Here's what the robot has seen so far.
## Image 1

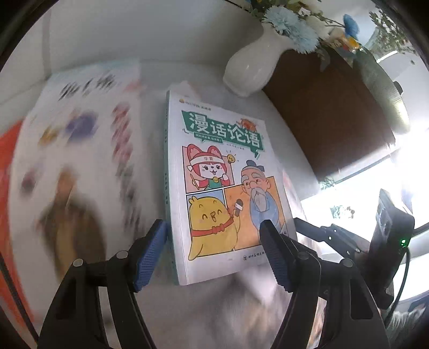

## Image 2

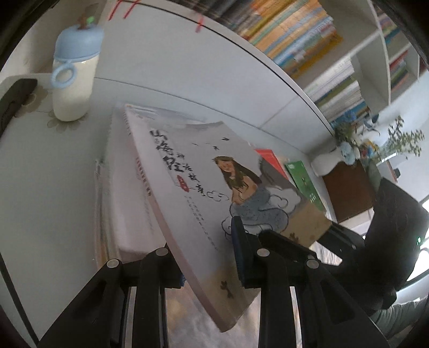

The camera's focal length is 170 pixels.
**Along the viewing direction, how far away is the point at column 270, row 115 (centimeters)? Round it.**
45 cm

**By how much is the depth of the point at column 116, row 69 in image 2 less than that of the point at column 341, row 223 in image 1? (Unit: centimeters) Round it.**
100 cm

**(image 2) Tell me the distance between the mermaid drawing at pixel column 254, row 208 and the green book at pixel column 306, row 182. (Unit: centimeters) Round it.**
46 cm

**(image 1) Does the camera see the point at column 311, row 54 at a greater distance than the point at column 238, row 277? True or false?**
true

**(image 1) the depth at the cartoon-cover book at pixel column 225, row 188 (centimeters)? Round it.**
17 cm

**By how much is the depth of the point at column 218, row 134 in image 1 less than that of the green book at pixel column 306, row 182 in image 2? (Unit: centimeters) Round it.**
32 cm

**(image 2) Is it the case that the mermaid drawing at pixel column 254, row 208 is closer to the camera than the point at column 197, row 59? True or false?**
true

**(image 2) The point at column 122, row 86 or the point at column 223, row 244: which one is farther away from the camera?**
the point at column 122, row 86

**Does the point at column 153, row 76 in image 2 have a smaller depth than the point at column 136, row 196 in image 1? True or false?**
false

